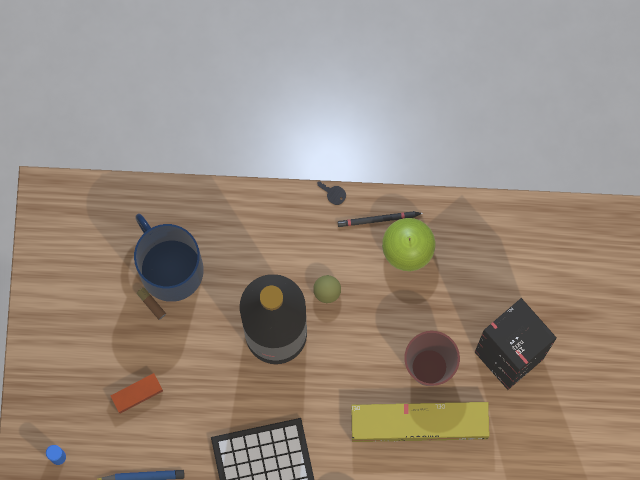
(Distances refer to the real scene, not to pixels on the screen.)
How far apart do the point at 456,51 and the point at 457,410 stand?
3.846 feet

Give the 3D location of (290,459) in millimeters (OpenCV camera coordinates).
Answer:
(-41, 307, 3391)

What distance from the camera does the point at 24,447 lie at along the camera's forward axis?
3.41 meters

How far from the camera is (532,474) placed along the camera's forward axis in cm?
340.0

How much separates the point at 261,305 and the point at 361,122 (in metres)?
1.26

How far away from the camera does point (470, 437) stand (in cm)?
338.0

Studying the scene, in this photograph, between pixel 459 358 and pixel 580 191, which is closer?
pixel 459 358

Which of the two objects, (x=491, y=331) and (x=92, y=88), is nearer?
(x=491, y=331)

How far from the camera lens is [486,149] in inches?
171.63

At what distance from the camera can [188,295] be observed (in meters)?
3.44

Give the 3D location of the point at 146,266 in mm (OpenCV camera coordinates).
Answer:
(-248, 38, 3454)

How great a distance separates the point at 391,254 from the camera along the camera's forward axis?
340.3 cm

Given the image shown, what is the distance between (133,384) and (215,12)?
118.0 cm

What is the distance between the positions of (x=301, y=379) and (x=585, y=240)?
453 mm

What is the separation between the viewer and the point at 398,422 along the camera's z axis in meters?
3.37

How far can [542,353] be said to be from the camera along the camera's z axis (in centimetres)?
328.7
